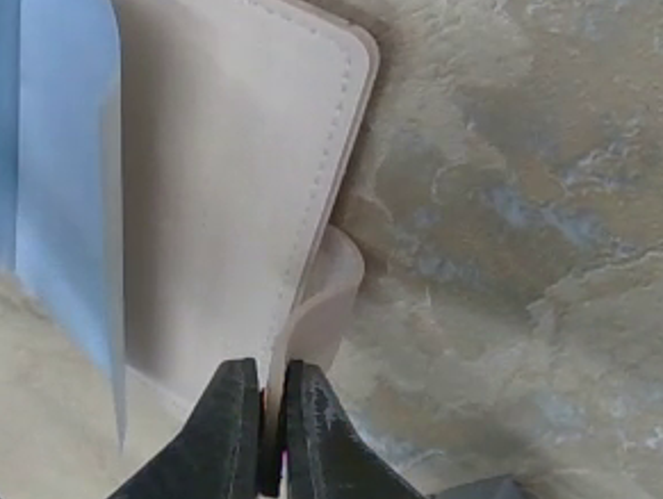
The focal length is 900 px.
[request] What distance is the point at column 516, row 481 from the camera at (centimetres)?
[reply] 17 cm.
[request] The point at column 406, row 493 vs the point at column 579, row 260, which is nearer the lens?
[reply] The point at column 406, row 493.
[request] which is nearer, the point at column 627, row 21 or the point at column 203, row 64
[reply] The point at column 627, row 21.
[request] What's the range from the camera to the point at column 199, row 30 (centimetres)?
[reply] 15 cm.
[request] Measure how far the point at column 406, row 493 and the point at column 516, row 481 are from each other. Report lengths in centimetres.
[reply] 9 cm.
[request] Checking: how far is the point at column 475, row 94 from my camera right now (centimetres)?
[reply] 14 cm.
[request] Between the point at column 579, row 260 and the point at column 627, row 21, what's the distance (centimetres)?
[reply] 4 cm.
[request] Not the pixel distance, the real one: how far is the point at column 199, row 30 from the point at column 475, row 94 (centimetres)?
[reply] 5 cm.
